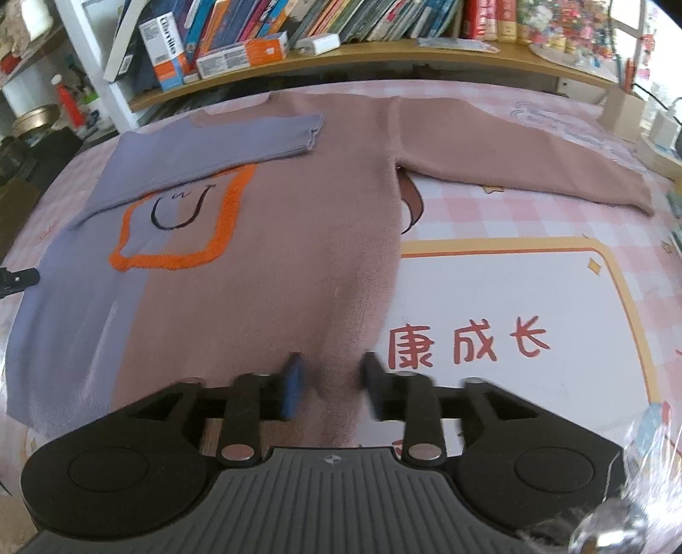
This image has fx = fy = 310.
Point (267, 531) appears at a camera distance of 37 millimeters.
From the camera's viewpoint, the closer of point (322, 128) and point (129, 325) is point (129, 325).
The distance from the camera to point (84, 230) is 287 millimeters.
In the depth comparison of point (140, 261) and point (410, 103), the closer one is point (140, 261).
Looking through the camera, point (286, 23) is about 386 millimeters away.
